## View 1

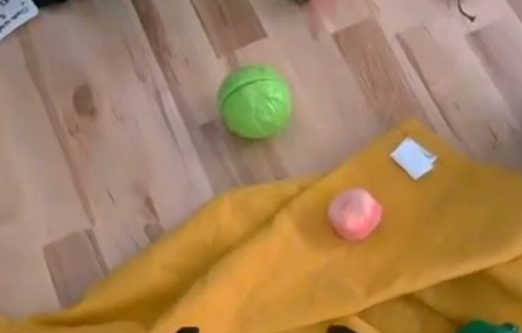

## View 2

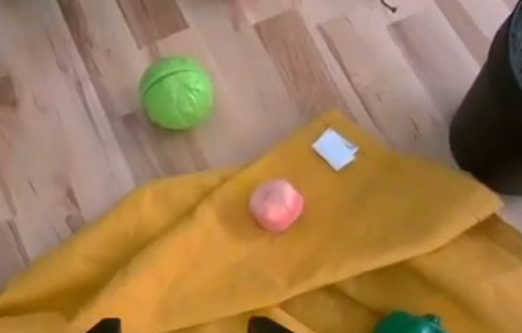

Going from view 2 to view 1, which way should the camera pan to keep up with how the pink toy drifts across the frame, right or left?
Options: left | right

right

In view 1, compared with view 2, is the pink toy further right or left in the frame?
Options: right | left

right

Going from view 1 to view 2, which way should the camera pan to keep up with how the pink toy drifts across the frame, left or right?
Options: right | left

left

